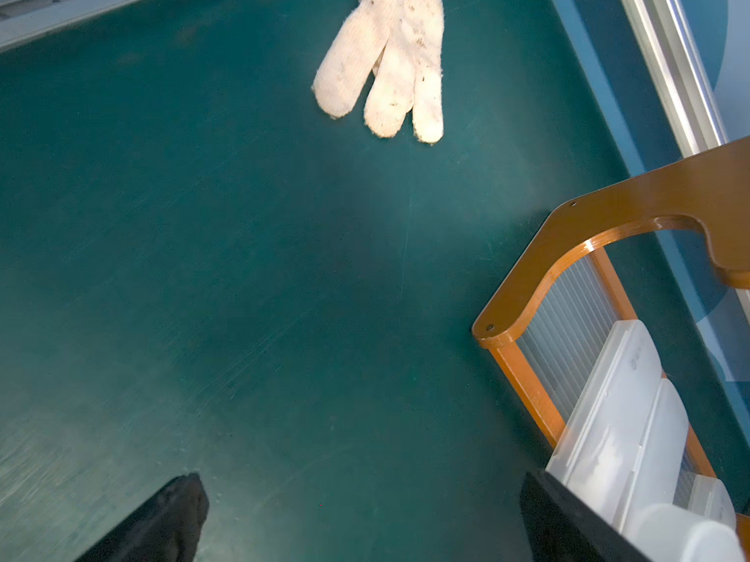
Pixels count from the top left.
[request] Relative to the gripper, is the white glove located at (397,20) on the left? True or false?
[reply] False
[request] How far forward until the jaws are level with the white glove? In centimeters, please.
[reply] 23.5 centimeters more.
